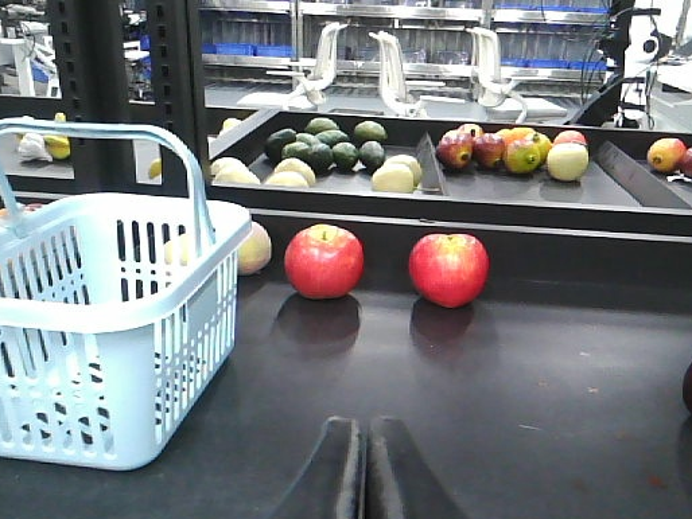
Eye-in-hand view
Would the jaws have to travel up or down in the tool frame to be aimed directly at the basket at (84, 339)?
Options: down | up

down

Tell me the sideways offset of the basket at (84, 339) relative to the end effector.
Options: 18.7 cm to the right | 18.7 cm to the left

18.7 cm to the left

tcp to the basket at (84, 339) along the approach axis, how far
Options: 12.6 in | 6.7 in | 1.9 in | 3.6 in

12.6 in

